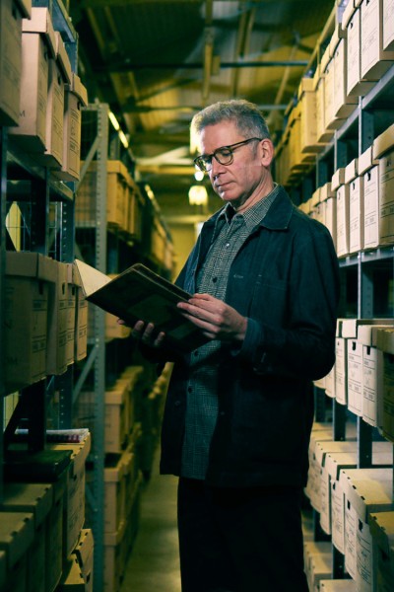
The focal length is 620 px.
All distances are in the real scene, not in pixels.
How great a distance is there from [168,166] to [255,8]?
16.0 feet

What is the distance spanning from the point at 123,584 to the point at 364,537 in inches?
86.0

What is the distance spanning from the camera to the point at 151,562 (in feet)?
14.1

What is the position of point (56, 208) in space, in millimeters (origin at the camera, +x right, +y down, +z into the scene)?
(-685, -425, 3037)

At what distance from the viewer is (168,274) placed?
1337 cm

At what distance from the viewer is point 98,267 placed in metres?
3.63

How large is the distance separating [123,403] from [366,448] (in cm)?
178

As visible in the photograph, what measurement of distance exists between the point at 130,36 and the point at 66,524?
5.74 metres

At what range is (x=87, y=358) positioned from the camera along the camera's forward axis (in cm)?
393

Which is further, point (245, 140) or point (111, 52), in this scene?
point (111, 52)

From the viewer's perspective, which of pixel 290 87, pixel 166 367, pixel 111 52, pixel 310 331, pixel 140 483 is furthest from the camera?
pixel 166 367

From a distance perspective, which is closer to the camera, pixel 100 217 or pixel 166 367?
pixel 100 217

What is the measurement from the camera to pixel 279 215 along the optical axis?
2020mm

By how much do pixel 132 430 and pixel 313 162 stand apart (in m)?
2.49

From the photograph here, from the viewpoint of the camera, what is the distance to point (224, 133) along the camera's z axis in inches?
82.4

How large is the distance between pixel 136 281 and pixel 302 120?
2465 mm

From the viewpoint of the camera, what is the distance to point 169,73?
792 cm

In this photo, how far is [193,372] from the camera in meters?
2.04

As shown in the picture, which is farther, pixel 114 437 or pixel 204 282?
pixel 114 437

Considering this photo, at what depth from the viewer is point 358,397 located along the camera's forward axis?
258 cm

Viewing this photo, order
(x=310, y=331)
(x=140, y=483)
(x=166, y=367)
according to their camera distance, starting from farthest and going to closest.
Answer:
1. (x=166, y=367)
2. (x=140, y=483)
3. (x=310, y=331)

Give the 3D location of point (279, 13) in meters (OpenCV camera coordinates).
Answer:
(0.88, -3.02, 6.67)

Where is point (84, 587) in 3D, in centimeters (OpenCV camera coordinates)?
(-39, 102, 218)
